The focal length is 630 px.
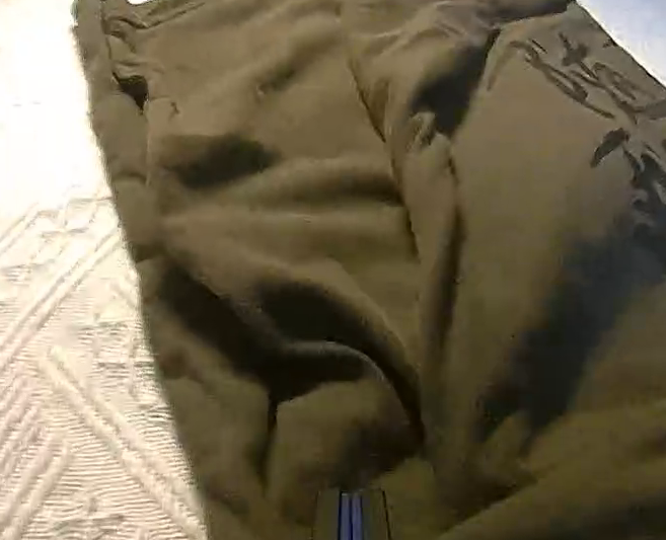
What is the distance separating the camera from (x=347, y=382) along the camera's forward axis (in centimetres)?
14.3

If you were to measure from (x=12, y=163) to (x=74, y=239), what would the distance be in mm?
51

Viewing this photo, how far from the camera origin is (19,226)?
0.18 metres

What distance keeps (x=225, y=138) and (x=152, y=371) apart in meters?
0.08

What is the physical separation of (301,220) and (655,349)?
0.350 feet

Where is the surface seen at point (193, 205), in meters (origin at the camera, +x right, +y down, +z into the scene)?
(-0.038, -0.018, 0.168)

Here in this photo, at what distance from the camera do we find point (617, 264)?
0.17 m

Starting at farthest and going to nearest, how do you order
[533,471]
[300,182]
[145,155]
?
[145,155], [300,182], [533,471]

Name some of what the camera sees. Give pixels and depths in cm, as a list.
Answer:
- dark olive printed garment [456,247]: 16.2 cm

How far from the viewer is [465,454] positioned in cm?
13.1

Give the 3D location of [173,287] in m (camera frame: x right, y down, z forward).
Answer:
(-0.041, 0.004, 0.158)

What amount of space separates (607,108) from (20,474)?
0.24 meters

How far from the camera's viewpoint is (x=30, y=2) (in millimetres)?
299

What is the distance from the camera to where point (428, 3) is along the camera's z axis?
10.76 inches

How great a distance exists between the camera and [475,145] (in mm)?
193

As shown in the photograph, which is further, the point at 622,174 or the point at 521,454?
the point at 622,174

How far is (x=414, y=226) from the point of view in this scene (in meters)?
0.17

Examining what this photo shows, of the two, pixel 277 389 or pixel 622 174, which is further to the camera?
pixel 622 174
